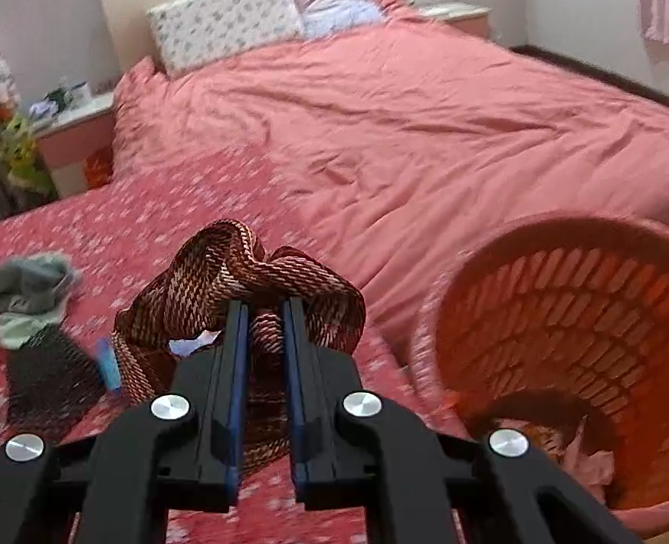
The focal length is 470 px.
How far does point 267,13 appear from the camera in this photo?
1.846m

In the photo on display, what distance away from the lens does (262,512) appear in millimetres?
215

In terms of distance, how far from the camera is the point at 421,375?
0.277m

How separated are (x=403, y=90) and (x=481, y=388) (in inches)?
42.55

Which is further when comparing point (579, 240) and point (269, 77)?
point (269, 77)

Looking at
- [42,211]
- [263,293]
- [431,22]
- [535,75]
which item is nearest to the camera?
[263,293]

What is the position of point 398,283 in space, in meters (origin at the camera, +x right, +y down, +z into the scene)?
(0.094, 0.018, 0.690)

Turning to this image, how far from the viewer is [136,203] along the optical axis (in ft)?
1.556

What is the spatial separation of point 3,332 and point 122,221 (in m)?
0.184

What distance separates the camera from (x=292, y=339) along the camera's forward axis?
0.334 ft

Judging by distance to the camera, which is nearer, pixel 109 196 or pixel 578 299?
pixel 578 299

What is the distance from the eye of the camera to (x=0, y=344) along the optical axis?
0.300 metres

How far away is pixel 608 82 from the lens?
90.05 inches

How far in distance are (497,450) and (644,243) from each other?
36.0cm

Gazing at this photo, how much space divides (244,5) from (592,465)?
2066mm

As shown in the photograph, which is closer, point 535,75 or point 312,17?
point 535,75

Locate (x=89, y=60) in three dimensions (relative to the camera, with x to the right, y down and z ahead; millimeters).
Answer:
(-1160, -987, 1861)

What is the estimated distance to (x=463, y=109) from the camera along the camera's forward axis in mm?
1151

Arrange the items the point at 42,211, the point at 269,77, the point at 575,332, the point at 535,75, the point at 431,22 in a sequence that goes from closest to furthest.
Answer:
the point at 575,332 → the point at 42,211 → the point at 535,75 → the point at 269,77 → the point at 431,22

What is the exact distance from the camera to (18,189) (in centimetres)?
191.7

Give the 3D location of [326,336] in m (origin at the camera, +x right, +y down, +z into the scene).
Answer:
(-0.002, 0.018, 0.132)

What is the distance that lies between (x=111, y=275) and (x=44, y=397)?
0.148m

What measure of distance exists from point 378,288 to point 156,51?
1.787 m
